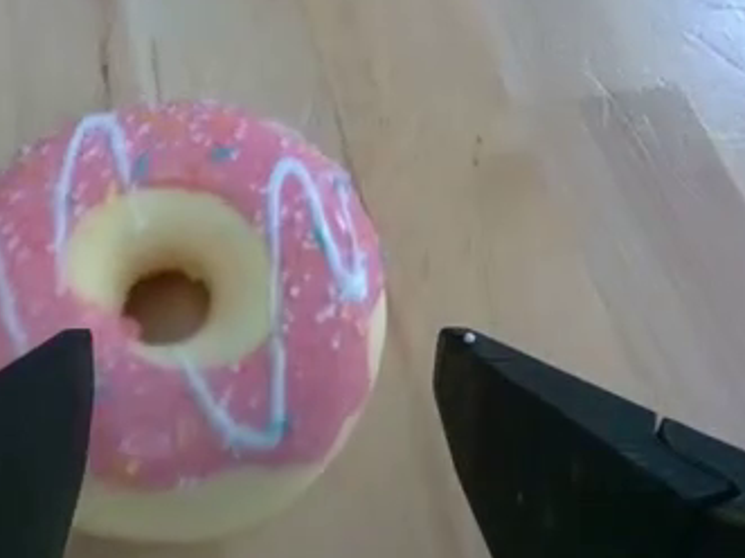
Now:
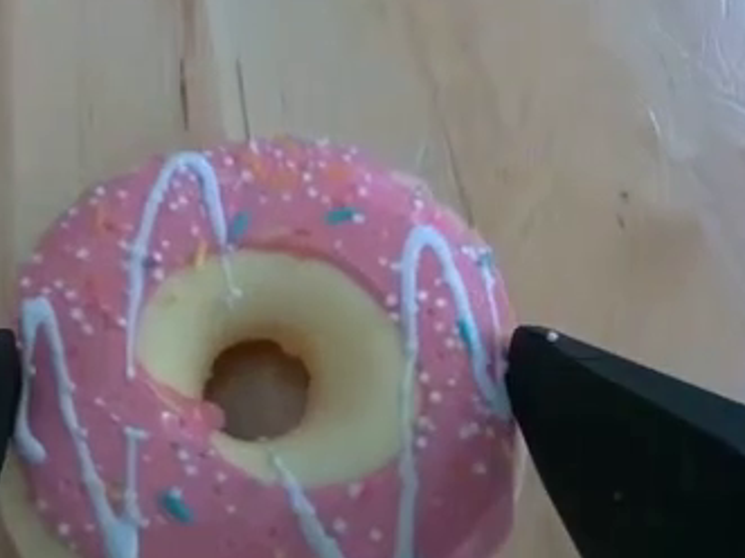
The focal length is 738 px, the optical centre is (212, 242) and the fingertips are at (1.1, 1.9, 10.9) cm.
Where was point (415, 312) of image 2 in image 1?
[278, 224]
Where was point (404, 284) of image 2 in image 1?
[269, 203]
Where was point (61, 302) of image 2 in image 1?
[0, 236]
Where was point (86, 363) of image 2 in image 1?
[22, 282]
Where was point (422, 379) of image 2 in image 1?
[284, 277]
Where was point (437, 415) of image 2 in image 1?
[297, 305]
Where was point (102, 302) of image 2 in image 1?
[33, 234]
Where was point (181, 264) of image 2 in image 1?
[95, 201]
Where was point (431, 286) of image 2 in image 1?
[291, 203]
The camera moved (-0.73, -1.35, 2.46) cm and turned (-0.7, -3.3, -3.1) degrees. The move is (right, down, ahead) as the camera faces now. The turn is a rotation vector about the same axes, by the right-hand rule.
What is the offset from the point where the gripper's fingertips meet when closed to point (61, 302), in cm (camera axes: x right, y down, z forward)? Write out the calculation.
In image 1: (0, 236)
Lens distortion: small
Without the rotation = (0, 236) rotated by (0.7, 3.3, 3.1) degrees = (46, 217)
Shift in y = 217 - 302 = -85 px
Pixels from centre = 217 - 242 = -25 px
Depth = (focal length * move down - pixels from centre * move ahead) / shift = (738 * (-1.35) - (-25) * 2.46) / (-85) = (-996.3 - (-61.5)) / (-85) = -934.8 / (-85) = 11.0 cm
Right of the camera = (x - centre x) * depth / focal length = (61 - 212) * 11.0 / 738 = -2.3 cm
Down from the camera = (y - centre y) * depth / focal length = (302 - 242) * 11.0 / 738 = 0.9 cm
Offset = (right, down, depth) - fingertips = (-2.3, 0.9, 11.0) - (1.1, 1.9, 10.9) = (-3.4, -1.0, 0.1) cm
Between the fingers? maybe
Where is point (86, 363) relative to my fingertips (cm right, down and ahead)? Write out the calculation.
In image 1: (22, 282)
Lens distortion: small
Without the rotation = (22, 282) rotated by (0.7, 3.3, 3.1) degrees = (65, 263)
Shift in y = 263 - 363 = -100 px
Pixels from centre = 263 - 242 = 21 px
Depth = (focal length * move down - pixels from centre * move ahead) / shift = (738 * (-1.35) - 21 * 2.46) / (-100) = (-996.3 - 51.66) / (-100) = -1047.96 / (-100) = 10.5 cm
Right of the camera = (x - centre x) * depth / focal length = (86 - 212) * 10.5 / 738 = -1.8 cm
Down from the camera = (y - centre y) * depth / focal length = (363 - 242) * 10.5 / 738 = 1.7 cm
Offset = (right, down, depth) - fingertips = (-1.8, 1.7, 10.5) - (1.1, 1.9, 10.9) = (-2.9, -0.2, -0.4) cm
Between the fingers? maybe
